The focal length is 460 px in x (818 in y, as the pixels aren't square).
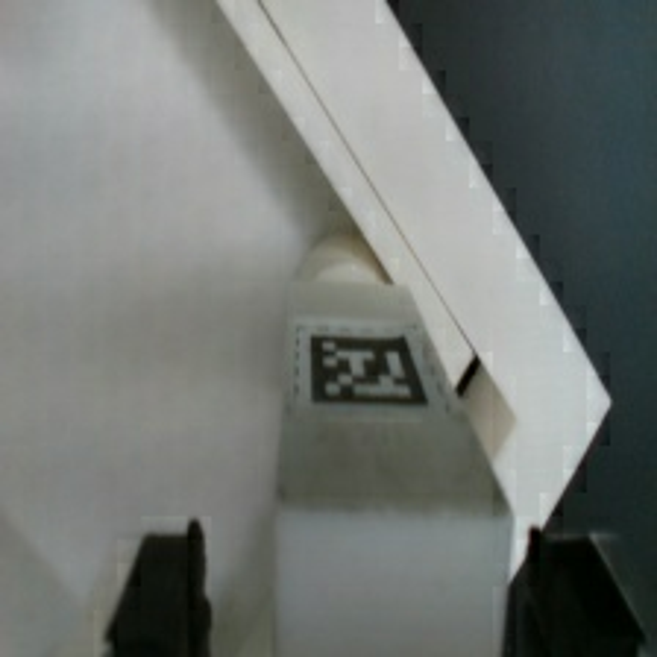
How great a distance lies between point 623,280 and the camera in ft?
0.51

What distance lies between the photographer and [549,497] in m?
0.13

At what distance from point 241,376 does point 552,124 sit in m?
0.11

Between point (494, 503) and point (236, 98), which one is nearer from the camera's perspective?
point (494, 503)

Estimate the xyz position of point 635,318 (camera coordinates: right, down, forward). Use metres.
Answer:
(0.102, -0.001, 0.158)

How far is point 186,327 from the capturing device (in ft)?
0.48

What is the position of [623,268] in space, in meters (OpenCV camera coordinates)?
(0.097, -0.010, 0.155)

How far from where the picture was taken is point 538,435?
0.13 metres

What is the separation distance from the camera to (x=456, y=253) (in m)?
0.12

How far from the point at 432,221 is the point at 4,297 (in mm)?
130

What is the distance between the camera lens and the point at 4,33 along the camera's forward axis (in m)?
0.13

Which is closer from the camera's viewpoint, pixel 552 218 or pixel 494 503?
pixel 494 503

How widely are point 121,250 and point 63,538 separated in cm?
6.0

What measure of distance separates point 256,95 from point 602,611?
0.366 ft

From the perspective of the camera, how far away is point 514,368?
0.417 feet

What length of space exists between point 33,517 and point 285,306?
9.4cm

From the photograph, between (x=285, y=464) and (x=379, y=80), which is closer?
(x=285, y=464)

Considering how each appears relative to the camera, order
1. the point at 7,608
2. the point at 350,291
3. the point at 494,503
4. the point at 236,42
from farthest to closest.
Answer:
the point at 7,608 → the point at 236,42 → the point at 350,291 → the point at 494,503

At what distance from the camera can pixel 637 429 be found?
0.538 ft

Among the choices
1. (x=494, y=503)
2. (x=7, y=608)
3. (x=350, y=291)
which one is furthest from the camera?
(x=7, y=608)

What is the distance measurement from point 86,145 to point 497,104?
0.410 feet

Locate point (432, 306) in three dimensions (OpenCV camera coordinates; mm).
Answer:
(26, -2, 123)

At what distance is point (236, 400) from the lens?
0.495ft
